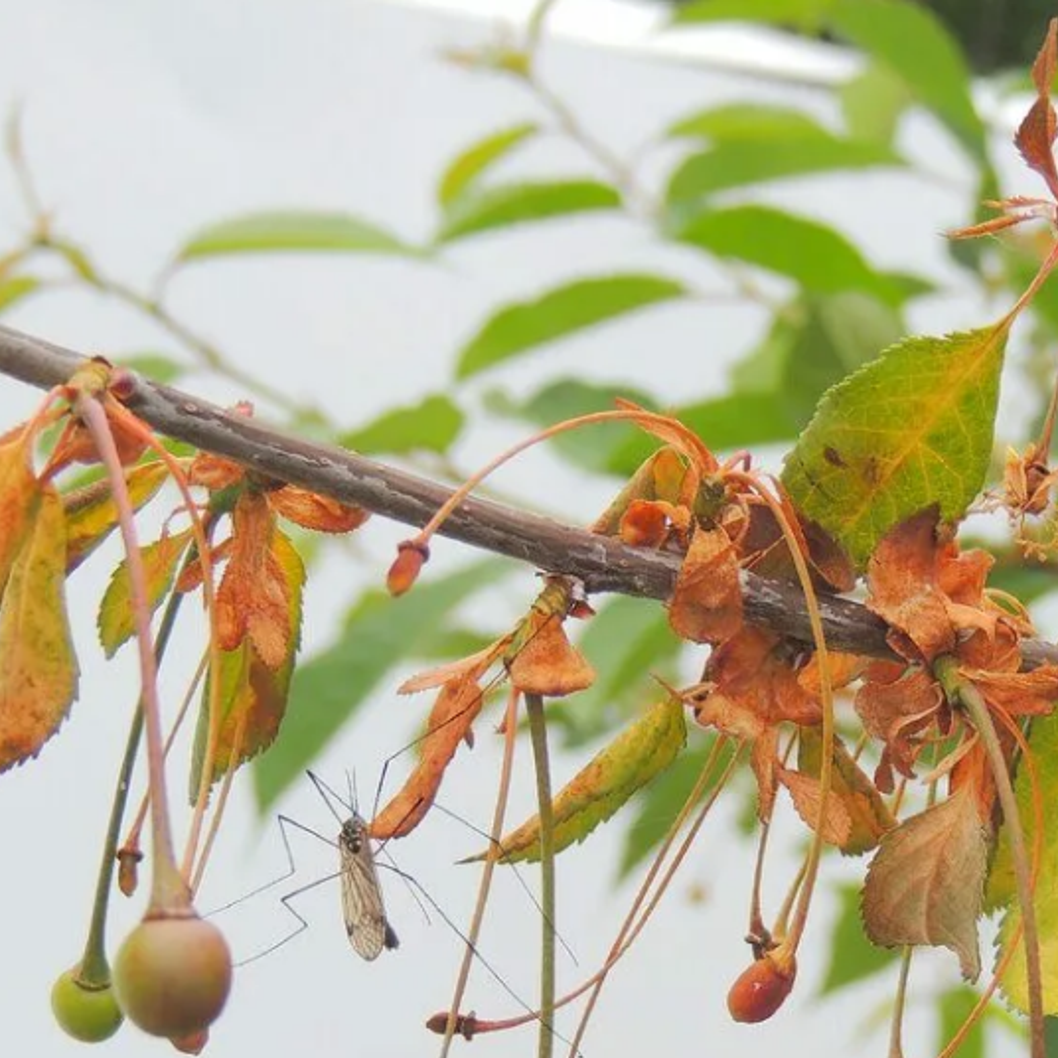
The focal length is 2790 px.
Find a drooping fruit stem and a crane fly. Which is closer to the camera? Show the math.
Drooping fruit stem: at (545, 999), depth ≈ 21.2 cm
Crane fly: at (362, 893), depth ≈ 24.4 cm
Compare the depths: 21.2 < 24.4
Answer: drooping fruit stem
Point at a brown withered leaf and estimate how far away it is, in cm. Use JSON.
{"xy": [26, 658], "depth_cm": 21.4}
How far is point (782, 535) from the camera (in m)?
0.23
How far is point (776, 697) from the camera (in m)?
0.23
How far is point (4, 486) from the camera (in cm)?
21.1
